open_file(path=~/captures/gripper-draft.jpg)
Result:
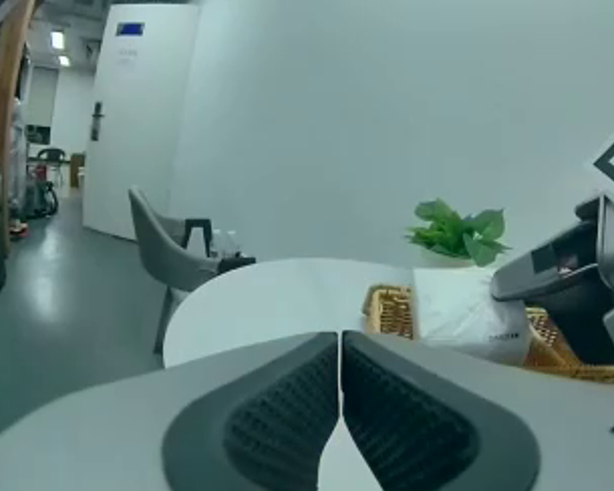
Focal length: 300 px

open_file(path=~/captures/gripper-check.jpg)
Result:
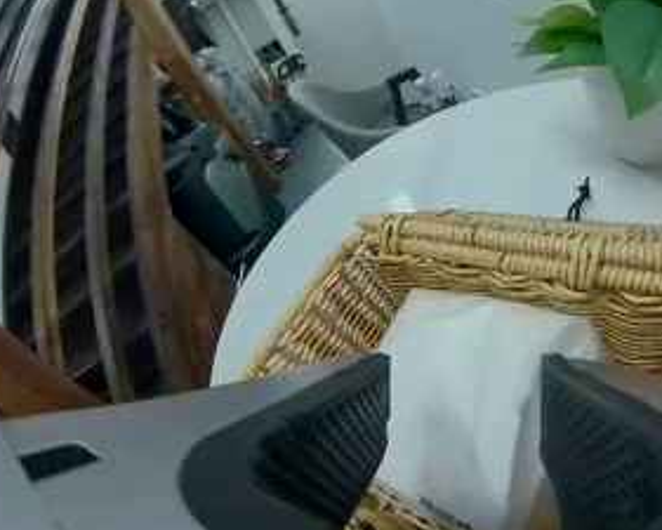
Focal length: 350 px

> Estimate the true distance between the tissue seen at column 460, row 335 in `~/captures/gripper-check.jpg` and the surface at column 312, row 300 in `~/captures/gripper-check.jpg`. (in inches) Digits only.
3.4
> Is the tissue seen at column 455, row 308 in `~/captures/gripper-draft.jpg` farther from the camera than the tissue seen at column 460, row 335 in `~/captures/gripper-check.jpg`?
yep
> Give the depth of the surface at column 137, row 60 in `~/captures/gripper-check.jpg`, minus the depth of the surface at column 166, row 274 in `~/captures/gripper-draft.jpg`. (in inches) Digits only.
38.8
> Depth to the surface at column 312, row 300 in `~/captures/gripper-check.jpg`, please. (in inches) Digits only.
8.1
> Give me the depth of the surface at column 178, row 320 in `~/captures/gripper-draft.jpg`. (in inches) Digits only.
15.8
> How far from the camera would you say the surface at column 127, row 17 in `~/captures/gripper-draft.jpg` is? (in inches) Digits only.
84.2
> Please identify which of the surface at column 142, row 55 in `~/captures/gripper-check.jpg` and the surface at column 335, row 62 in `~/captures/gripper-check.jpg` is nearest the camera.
surface at column 142, row 55 in `~/captures/gripper-check.jpg`
